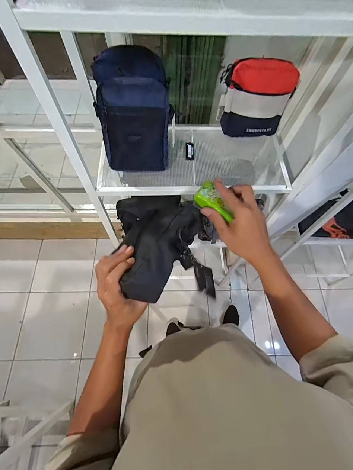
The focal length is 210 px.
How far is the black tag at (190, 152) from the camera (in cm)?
62.1
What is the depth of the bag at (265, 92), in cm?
57.1
